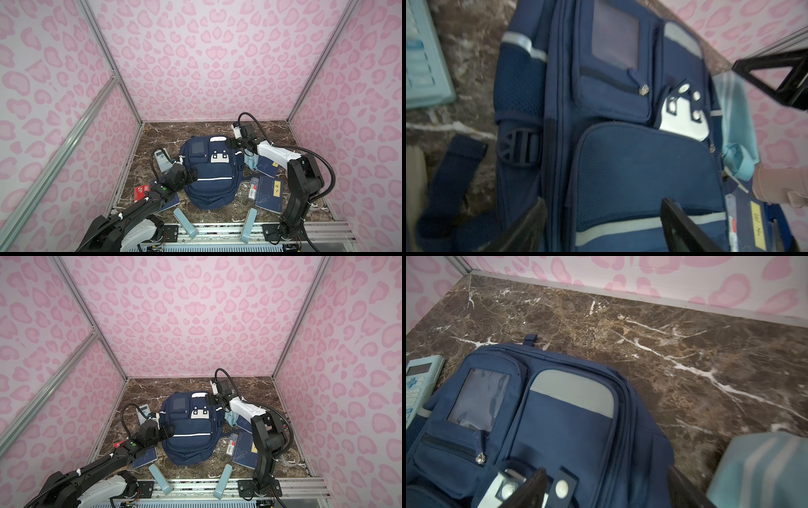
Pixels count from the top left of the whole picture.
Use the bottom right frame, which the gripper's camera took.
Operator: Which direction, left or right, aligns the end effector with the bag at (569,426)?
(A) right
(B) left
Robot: B
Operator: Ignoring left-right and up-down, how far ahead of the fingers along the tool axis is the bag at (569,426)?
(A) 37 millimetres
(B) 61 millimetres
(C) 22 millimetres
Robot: B
